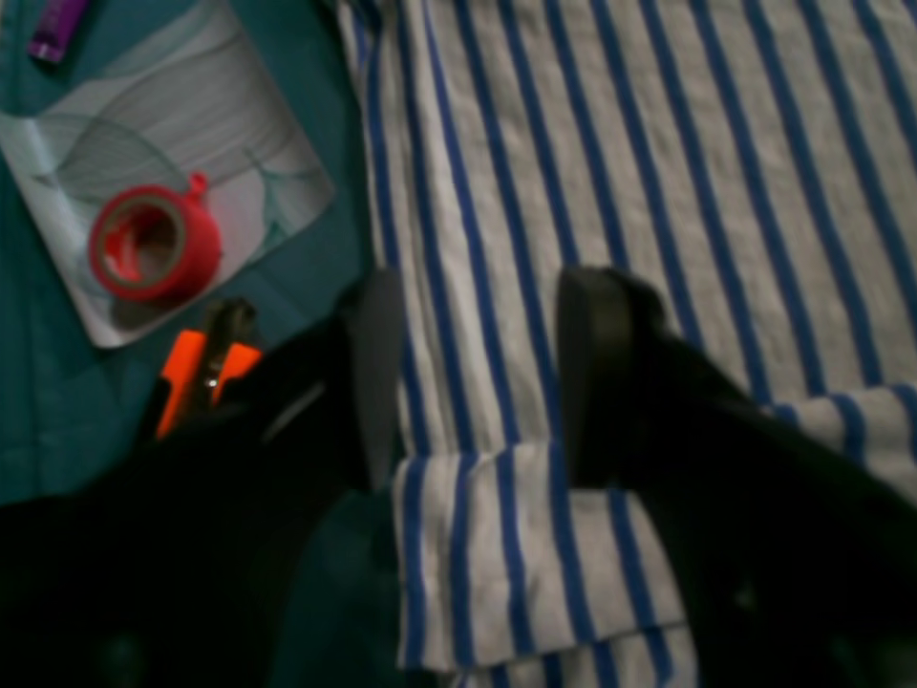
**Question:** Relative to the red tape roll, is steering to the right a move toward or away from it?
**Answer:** Away from

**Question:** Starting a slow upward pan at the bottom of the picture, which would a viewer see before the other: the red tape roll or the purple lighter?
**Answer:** The red tape roll

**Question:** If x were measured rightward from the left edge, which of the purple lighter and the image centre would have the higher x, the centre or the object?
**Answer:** The centre

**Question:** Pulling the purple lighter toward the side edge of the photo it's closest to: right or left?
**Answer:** Left

